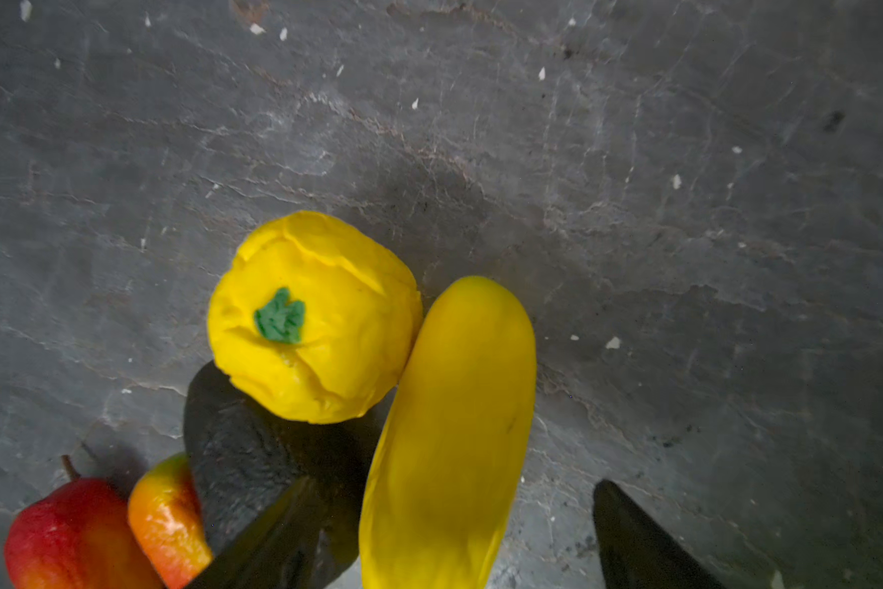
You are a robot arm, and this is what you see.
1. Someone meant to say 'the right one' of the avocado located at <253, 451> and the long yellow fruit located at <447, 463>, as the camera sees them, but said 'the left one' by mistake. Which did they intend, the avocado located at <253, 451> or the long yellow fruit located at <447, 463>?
the long yellow fruit
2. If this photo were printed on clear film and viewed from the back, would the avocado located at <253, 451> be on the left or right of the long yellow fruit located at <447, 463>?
right
